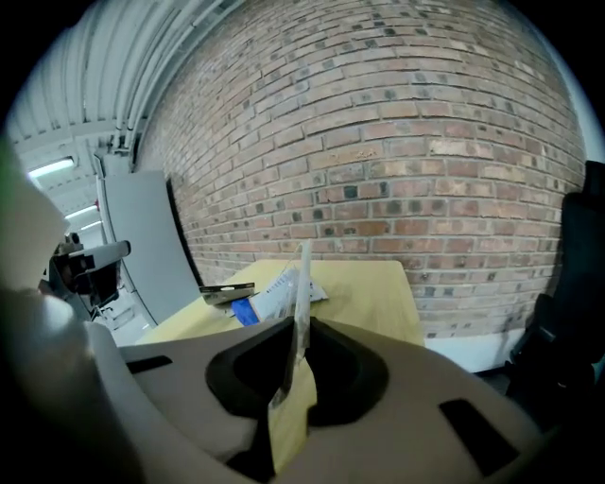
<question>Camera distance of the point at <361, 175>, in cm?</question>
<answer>~39.0 cm.</answer>
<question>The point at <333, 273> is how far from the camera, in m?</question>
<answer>~0.442 m.</answer>
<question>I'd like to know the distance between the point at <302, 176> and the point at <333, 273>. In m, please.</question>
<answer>~0.347 m.</answer>
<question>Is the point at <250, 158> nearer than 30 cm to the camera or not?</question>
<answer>Nope.</answer>
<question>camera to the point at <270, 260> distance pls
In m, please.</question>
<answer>~0.663 m.</answer>
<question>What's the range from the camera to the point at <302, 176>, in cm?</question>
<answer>~46.7 cm.</answer>
